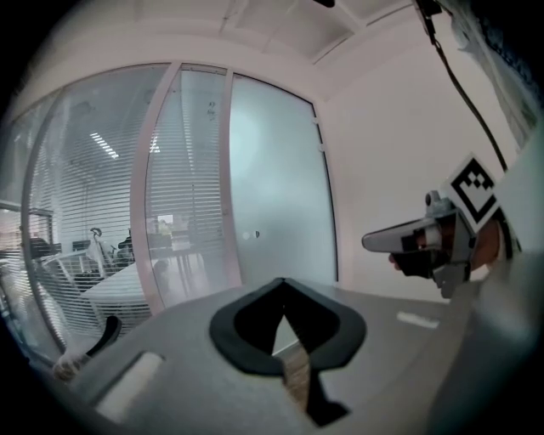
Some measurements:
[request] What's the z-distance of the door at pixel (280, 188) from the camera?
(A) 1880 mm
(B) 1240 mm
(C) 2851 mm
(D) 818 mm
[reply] D
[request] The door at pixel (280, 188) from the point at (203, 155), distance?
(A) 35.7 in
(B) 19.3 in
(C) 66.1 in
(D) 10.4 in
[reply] B
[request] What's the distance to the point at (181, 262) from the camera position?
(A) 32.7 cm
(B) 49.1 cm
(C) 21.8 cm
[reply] B
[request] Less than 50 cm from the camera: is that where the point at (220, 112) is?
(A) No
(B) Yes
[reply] A
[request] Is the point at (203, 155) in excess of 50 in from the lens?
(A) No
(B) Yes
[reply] A
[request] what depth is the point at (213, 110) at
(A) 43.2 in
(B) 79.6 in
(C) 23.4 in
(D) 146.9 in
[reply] C
